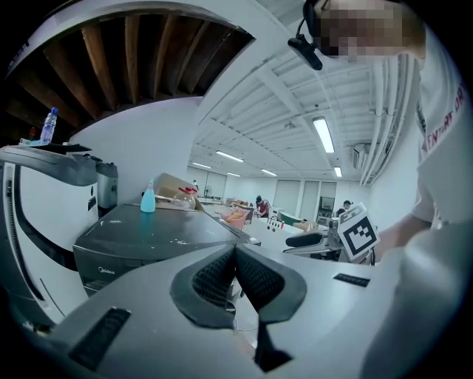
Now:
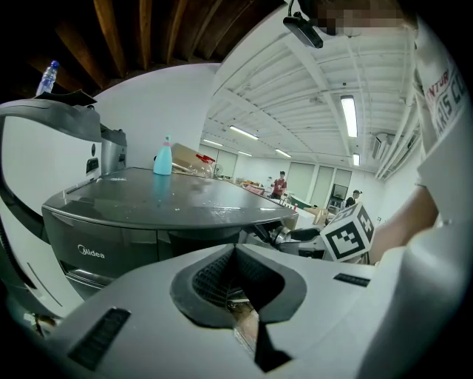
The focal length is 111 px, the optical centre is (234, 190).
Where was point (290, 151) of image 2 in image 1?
[275, 170]
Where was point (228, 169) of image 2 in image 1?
[217, 189]
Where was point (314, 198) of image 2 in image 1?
[303, 212]
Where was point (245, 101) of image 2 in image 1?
[228, 128]
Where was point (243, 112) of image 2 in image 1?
[227, 138]
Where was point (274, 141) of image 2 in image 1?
[259, 161]
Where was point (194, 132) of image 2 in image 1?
[180, 161]
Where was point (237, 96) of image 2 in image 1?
[221, 124]
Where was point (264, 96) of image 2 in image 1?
[245, 123]
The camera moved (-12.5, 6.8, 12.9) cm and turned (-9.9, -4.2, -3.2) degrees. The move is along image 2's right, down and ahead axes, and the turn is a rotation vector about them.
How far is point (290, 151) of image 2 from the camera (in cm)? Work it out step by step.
Same point in image 1: (275, 170)
Lens distortion: small
With the camera's turn undone = (275, 170) rotated by (9.9, 4.2, 3.2) degrees = (288, 151)
Disparity in x = 288 - 290 = -2 px, too small to triangulate
Depth by eye ~ 456.0 cm
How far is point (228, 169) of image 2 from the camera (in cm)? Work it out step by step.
Same point in image 1: (217, 189)
Lens distortion: small
With the camera's turn undone = (217, 189) rotated by (9.9, 4.2, 3.2) degrees = (226, 169)
Disparity in x = 226 - 228 = -2 px, too small to triangulate
Depth by eye ~ 561.8 cm
